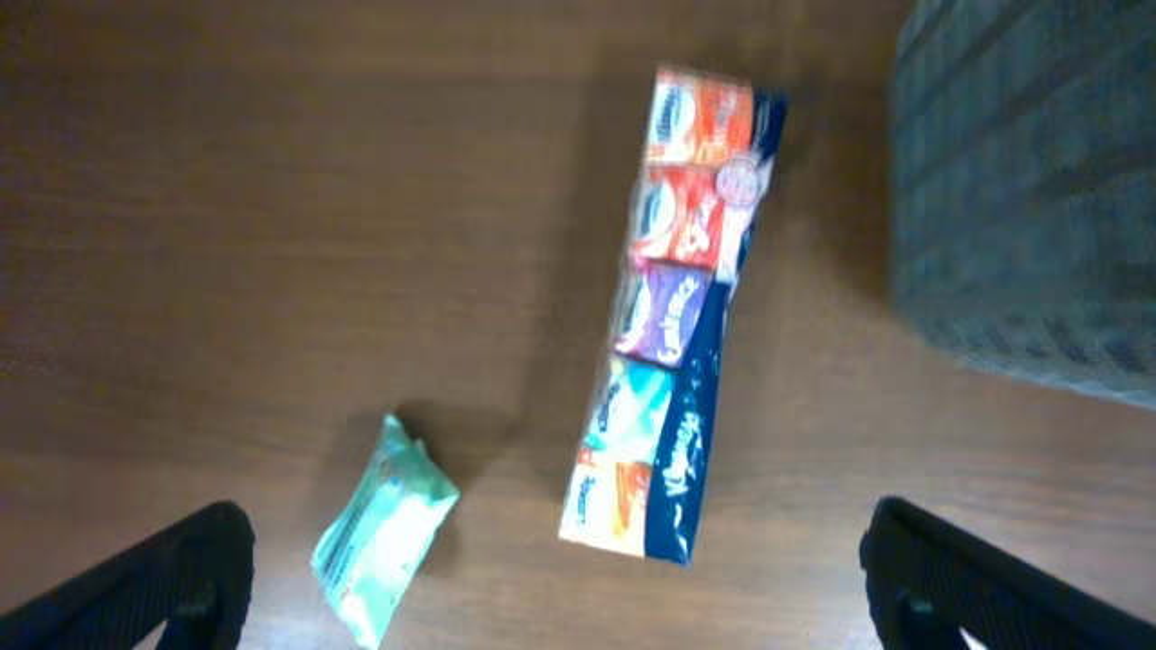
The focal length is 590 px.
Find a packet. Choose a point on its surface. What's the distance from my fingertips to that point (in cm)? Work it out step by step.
Where the fingertips would meet: pixel (573, 534), depth ≈ 9.5 cm
Packet: pixel (371, 549), depth ≈ 33.4 cm
Forward = object depth - fingertip depth = 33.4 - 9.5 = 23.9 cm
Right of the fingertips ≈ -11.8 cm
Down from the fingertips ≈ 9.4 cm
Straight-line distance = √(forward² + right² + down²) = √(23.9² + (-11.8)² + 9.4²) = 28.3 cm
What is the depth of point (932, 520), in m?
0.081
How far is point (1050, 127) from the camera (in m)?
0.188
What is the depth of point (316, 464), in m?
0.389
